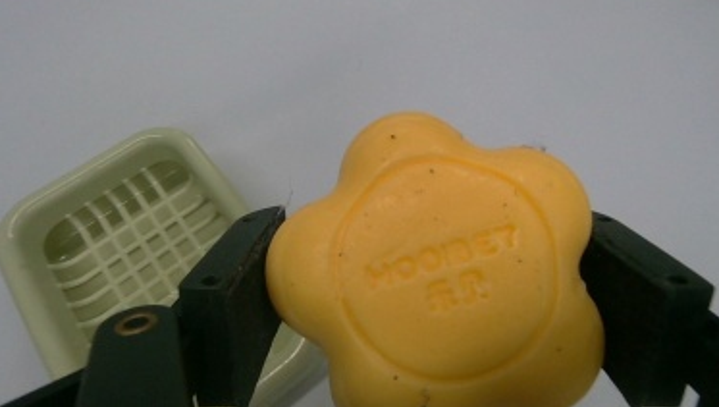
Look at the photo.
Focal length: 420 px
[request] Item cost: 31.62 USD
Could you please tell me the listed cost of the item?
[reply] 31.62 USD
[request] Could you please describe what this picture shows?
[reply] A black gripper is holding a yellow-orange, flower-shaped object that looks like a bar of soap, with a pale green slatted dish on a plain light surface behind it.
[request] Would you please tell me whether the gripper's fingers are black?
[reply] Yes, they are.
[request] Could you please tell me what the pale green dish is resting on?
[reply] The pale green dish is on a plain, light-coloured surface.
[request] Does the pale green soap dish at (112, 240) fall at a range of less than 0.3 metres from the camera? Return a boolean.
[reply] True
